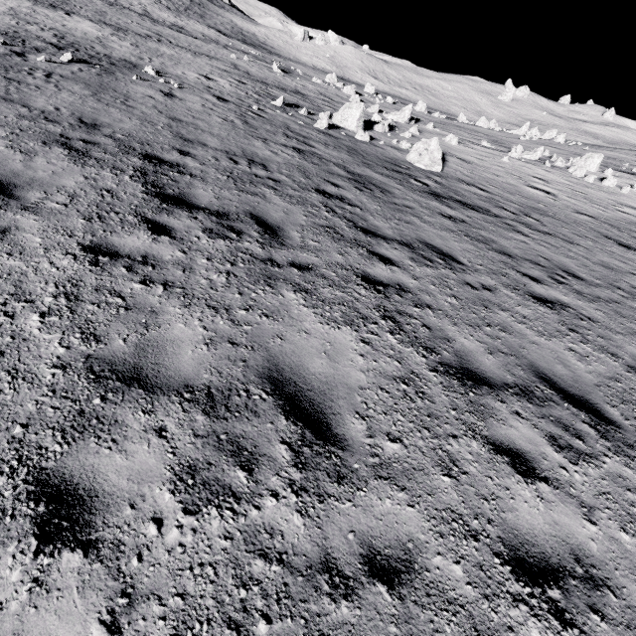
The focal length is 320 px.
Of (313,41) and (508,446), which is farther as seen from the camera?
(313,41)

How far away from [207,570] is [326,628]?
2.80ft

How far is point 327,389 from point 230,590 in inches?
74.5

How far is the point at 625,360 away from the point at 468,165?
15.3 meters

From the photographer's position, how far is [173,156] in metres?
7.66

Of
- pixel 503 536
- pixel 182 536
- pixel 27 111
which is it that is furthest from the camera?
pixel 27 111

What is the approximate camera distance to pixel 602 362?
220 inches

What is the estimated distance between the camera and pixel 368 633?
2.08 metres

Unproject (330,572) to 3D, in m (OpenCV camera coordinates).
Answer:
(0.09, 1.82, 2.27)

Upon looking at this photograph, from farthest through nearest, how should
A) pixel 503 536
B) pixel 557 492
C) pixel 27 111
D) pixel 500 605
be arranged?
1. pixel 27 111
2. pixel 557 492
3. pixel 503 536
4. pixel 500 605

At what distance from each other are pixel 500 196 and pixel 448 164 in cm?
411

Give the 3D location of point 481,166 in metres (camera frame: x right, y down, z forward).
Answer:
(9.46, -8.77, 18.41)

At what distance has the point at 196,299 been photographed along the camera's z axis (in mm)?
4059

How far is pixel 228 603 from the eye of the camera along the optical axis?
2010 millimetres

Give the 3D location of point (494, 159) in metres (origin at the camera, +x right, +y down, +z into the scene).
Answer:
(11.68, -10.50, 21.06)

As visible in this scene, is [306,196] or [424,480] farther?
[306,196]

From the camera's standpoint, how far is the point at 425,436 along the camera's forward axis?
340 centimetres

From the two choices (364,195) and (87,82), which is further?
(87,82)

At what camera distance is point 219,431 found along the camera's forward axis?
2.84 m

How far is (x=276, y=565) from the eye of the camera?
222 cm

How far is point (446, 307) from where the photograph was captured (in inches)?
221

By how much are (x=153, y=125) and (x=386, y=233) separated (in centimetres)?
736

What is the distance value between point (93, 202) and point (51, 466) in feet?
14.6
